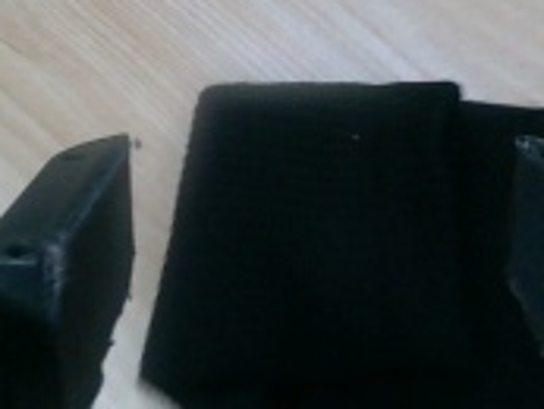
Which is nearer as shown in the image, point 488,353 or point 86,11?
point 488,353

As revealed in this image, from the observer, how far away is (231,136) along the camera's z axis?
171 mm

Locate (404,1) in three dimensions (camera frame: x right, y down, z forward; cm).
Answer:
(4.2, -6.5, 21.7)

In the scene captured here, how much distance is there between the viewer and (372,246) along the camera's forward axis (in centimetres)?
16.1

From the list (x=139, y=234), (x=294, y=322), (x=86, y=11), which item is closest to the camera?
(x=294, y=322)

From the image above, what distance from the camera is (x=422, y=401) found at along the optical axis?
0.514ft

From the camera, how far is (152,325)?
0.16 m

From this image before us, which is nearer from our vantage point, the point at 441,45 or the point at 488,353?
the point at 488,353

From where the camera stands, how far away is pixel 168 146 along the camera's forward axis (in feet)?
0.67

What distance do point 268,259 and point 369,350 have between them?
0.03 metres

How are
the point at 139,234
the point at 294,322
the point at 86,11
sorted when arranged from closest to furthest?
the point at 294,322 < the point at 139,234 < the point at 86,11

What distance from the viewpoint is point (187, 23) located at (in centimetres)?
22.2

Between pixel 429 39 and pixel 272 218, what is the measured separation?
0.285ft

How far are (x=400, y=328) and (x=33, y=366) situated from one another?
0.10m

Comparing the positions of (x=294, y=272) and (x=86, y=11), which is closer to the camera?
(x=294, y=272)

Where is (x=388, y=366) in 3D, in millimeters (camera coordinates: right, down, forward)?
(26, 36, 155)

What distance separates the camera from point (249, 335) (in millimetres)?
154

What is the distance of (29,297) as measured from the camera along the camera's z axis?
0.234 ft

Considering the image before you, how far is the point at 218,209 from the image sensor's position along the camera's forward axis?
6.45 inches

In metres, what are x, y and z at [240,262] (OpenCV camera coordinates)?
(-0.007, 0.013, 0.159)

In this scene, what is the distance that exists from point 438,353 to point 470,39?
102 millimetres

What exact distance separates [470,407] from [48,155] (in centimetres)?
13.6
